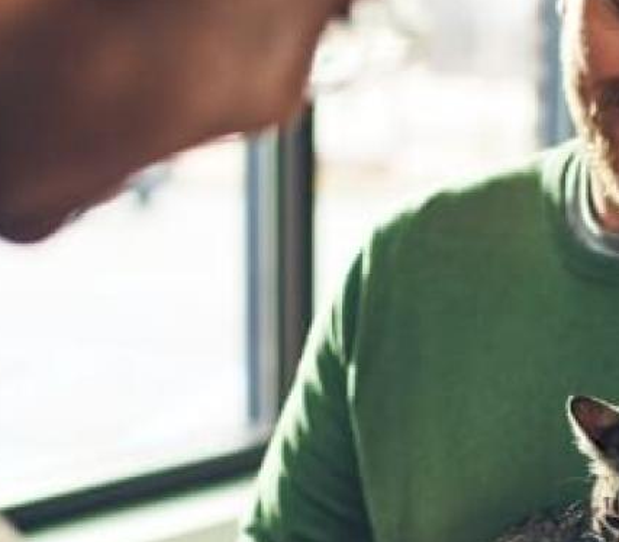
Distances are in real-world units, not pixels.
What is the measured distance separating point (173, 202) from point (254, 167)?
0.82ft

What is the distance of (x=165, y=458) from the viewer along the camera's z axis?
271 cm

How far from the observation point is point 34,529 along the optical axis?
2.45 metres

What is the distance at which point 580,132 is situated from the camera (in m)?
1.41

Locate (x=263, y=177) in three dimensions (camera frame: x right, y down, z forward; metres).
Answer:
(-0.08, -0.15, 2.82)

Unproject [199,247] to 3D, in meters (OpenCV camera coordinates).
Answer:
(-0.19, -0.04, 2.96)

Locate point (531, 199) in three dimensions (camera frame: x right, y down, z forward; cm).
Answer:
(19, -6, 146)

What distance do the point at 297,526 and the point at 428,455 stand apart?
0.14 metres

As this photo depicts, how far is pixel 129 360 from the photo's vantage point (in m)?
2.95

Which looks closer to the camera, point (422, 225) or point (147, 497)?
point (422, 225)

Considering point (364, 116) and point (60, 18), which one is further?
point (364, 116)

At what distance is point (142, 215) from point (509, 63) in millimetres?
785

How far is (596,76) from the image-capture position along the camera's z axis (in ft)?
4.45

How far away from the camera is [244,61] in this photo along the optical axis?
0.61 metres

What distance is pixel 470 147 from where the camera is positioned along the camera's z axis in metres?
3.21

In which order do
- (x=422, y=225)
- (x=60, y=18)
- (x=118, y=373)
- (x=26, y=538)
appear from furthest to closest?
(x=118, y=373), (x=26, y=538), (x=422, y=225), (x=60, y=18)

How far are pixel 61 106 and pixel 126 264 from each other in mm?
2445

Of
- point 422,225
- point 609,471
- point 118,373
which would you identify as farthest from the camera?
point 118,373

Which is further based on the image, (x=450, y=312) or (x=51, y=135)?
(x=450, y=312)

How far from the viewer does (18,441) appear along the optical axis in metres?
2.63

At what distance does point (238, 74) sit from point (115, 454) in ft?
7.01

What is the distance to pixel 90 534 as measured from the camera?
2461 millimetres

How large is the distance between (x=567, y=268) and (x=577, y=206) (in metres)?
0.07
